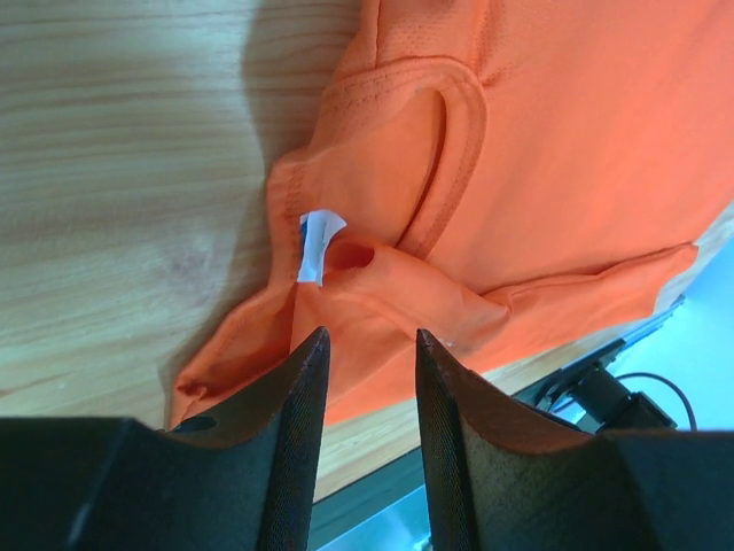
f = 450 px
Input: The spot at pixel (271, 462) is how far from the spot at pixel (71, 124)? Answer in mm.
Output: about 94 millimeters
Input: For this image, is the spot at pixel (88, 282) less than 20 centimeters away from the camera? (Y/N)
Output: Y
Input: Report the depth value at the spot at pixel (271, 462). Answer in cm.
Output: about 6.4 centimeters
